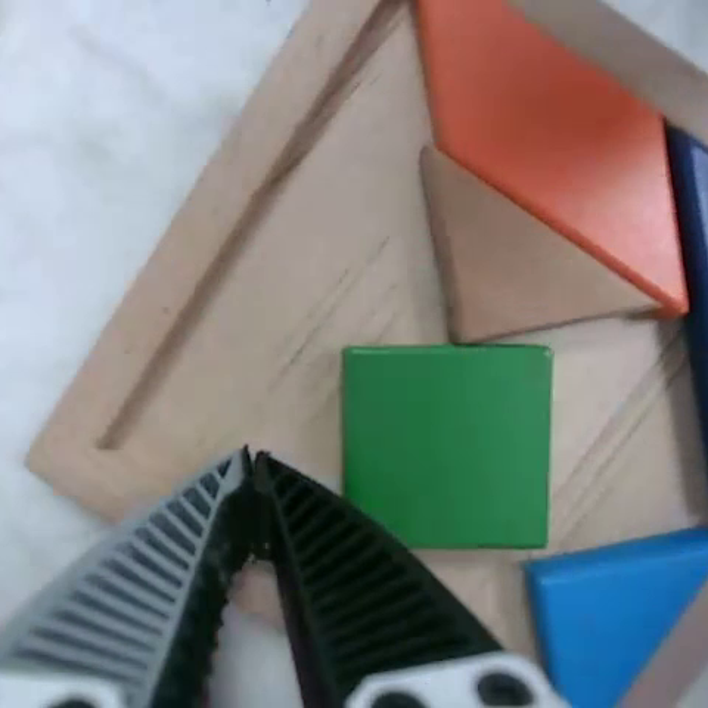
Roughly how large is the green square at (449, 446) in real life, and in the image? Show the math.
Actual size: about 3.5 cm
Edge pixels: (344, 446), (549, 446)
Size in the image = 549 - 344 = 205 px
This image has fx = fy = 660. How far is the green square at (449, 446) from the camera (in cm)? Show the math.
Distance from the camera = focal length * actual size / size in the image = 660 * 3.5 / 205 = 11.3 cm
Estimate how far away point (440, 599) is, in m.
0.089
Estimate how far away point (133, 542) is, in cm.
9.8
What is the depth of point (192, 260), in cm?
11.7
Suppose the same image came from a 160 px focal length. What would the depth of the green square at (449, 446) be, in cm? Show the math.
Distance from the camera = focal length * actual size / size in the image = 160 * 3.5 / 205 = 2.7 cm
